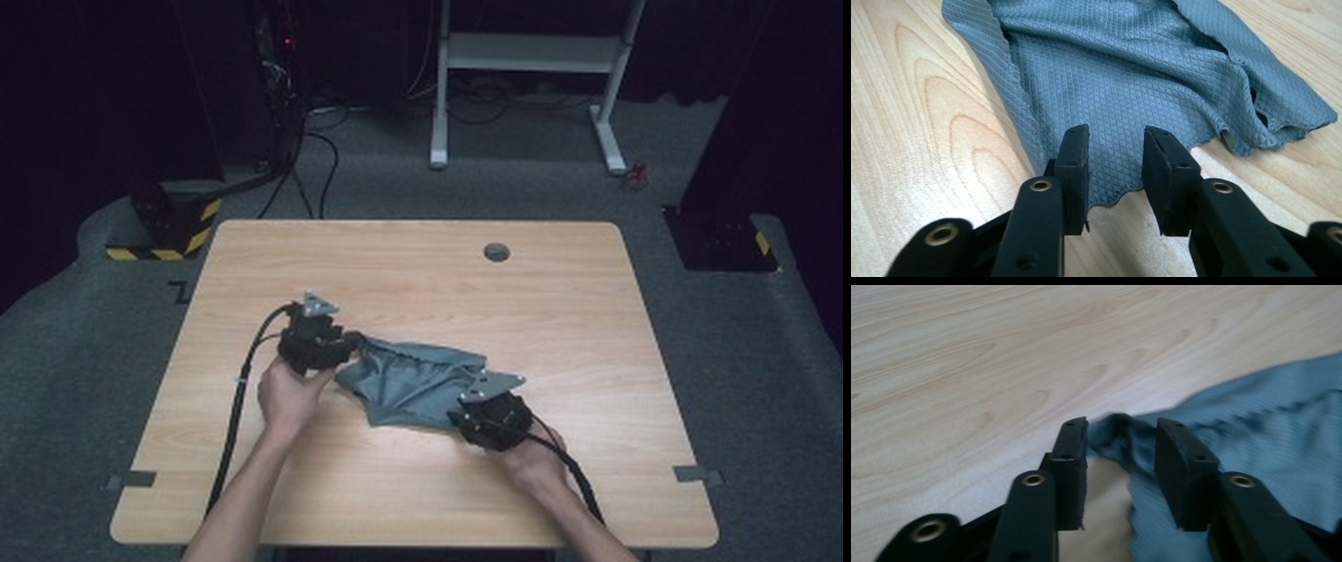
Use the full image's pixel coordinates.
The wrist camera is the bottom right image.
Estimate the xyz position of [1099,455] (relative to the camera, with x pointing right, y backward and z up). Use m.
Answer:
(0.002, -0.166, -0.021)

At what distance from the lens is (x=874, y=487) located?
15.0 cm

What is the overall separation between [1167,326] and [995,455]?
179 mm

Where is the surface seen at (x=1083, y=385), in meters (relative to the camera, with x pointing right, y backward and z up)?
(-0.010, -0.192, 0.028)

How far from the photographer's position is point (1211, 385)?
198mm

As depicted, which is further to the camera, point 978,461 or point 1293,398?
point 1293,398

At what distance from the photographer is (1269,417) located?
17.8 centimetres

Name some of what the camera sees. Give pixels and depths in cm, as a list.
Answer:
- cloth [1259, 419]: 17.8 cm

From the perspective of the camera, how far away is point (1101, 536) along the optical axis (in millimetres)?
143

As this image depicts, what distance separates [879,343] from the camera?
204mm

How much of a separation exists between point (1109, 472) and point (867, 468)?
148 millimetres

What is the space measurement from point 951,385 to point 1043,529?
0.171 metres

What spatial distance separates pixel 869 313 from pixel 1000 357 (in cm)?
12.7

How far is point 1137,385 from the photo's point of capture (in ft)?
0.639

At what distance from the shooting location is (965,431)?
17.0cm

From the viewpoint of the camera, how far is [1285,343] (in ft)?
0.733

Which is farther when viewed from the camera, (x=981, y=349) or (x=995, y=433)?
(x=981, y=349)

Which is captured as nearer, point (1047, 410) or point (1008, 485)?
point (1008, 485)
